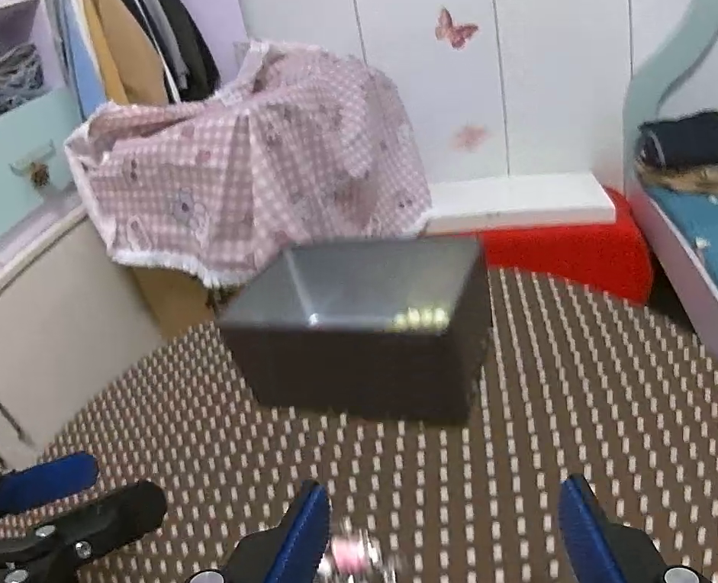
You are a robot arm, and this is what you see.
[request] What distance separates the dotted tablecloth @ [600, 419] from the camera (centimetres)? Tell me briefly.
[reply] About 22.0 cm.
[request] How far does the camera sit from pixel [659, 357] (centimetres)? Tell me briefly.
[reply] Close to 24.3 cm.
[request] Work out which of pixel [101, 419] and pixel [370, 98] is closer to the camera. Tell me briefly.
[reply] The nearer one is pixel [101, 419].
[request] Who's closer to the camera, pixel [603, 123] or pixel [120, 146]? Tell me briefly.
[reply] Pixel [120, 146] sits closer.
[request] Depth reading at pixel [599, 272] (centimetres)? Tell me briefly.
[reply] I'd estimate 117.4 cm.
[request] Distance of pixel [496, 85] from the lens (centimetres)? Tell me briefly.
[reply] Around 130.8 cm.
